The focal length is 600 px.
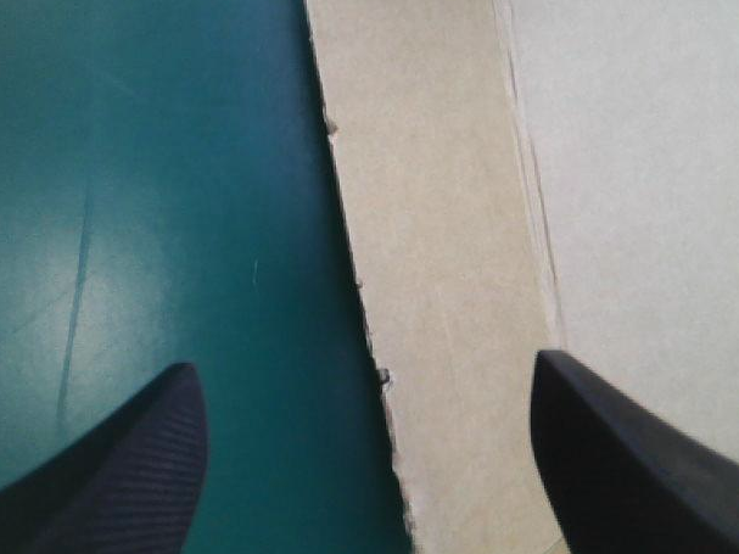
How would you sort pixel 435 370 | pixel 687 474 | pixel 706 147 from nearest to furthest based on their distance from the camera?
1. pixel 687 474
2. pixel 435 370
3. pixel 706 147

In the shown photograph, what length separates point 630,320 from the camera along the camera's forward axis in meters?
0.275

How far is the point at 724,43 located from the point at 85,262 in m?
0.294

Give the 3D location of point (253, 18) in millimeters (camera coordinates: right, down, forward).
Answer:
(-49, -110, 252)

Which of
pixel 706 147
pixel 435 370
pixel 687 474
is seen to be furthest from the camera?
pixel 706 147

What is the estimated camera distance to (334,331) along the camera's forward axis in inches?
10.44

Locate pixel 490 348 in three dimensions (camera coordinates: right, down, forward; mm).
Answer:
(48, 29, 245)

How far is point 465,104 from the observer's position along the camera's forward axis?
0.849 ft

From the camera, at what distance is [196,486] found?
0.375 ft

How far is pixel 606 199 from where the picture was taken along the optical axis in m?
0.269

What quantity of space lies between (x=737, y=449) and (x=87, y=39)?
1.111 ft

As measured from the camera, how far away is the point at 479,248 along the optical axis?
24.9 centimetres

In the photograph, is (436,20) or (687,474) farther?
(436,20)

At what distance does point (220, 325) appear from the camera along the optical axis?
0.261 m

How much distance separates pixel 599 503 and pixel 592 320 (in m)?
0.193

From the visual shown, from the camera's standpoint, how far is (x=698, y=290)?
0.276 metres

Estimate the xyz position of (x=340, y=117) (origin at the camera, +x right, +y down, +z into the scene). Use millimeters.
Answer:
(-10, -56, 207)

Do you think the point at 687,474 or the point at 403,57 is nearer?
the point at 687,474

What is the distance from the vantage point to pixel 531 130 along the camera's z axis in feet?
0.866

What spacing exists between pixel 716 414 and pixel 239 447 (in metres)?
0.215

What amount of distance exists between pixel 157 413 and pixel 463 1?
0.741 ft

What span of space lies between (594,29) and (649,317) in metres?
0.130

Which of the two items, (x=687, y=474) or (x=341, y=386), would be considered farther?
(x=341, y=386)
